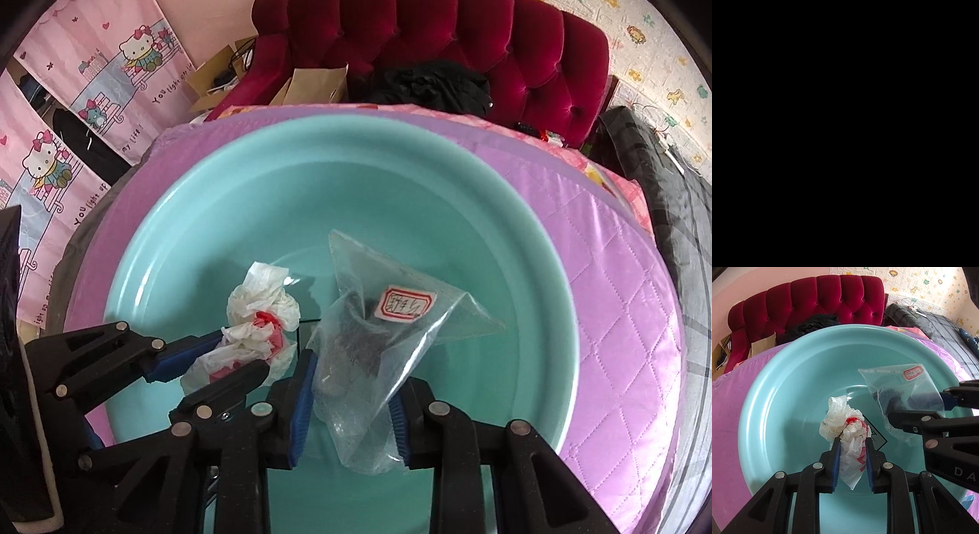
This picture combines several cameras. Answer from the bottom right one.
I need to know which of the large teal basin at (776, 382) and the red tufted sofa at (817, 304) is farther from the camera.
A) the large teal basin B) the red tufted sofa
B) the red tufted sofa
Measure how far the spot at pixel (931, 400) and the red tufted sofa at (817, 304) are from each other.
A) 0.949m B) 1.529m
A) 0.949m
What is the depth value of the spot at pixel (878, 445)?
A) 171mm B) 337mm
A) 171mm
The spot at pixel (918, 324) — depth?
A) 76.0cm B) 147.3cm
A) 76.0cm
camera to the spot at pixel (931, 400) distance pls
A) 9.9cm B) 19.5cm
A) 9.9cm
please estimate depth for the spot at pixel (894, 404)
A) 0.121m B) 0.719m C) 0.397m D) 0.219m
A) 0.121m
